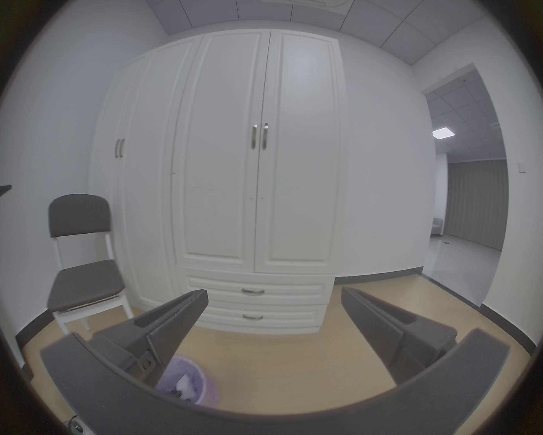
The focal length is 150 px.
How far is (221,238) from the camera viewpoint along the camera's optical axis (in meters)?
0.631

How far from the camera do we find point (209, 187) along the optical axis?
0.593 m

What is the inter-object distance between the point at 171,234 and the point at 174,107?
0.620 meters

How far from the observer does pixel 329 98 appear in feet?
1.761

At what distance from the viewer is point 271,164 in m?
0.586

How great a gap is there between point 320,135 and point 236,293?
0.831 metres

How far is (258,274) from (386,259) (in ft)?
4.719

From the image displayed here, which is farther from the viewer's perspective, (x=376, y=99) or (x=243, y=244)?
(x=376, y=99)

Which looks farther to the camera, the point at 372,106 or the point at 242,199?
the point at 372,106

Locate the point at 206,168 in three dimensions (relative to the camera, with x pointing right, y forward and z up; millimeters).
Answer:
(-279, 579, 215)

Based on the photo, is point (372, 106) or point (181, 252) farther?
point (372, 106)

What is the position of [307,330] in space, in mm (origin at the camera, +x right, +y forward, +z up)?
(216, 737, -671)

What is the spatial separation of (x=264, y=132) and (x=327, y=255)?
61.2 cm

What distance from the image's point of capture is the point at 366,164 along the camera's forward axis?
113.1cm

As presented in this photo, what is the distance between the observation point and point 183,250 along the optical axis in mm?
634

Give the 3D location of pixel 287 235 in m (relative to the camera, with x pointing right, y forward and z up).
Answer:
(0.070, 0.636, -0.076)

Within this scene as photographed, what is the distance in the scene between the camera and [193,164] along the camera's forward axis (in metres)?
0.573

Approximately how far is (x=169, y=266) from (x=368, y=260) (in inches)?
64.46

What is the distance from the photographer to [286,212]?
0.620 metres

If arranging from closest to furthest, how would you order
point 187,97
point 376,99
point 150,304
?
point 187,97, point 150,304, point 376,99

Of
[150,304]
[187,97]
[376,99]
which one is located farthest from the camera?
[376,99]

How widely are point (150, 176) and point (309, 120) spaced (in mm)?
785

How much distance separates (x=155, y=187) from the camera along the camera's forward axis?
0.581 metres
